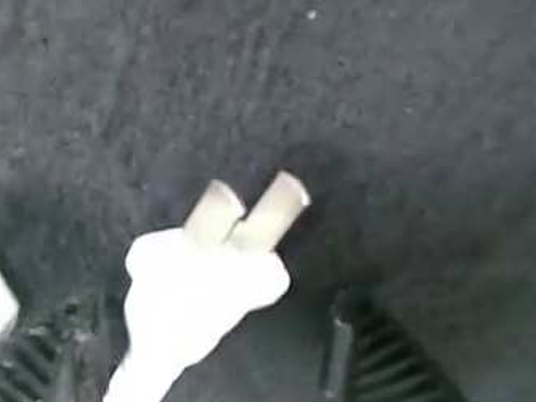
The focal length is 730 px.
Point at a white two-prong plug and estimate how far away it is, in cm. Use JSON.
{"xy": [194, 285], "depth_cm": 11.1}
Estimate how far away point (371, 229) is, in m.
0.113
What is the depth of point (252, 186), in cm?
11.1
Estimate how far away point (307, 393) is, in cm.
12.9
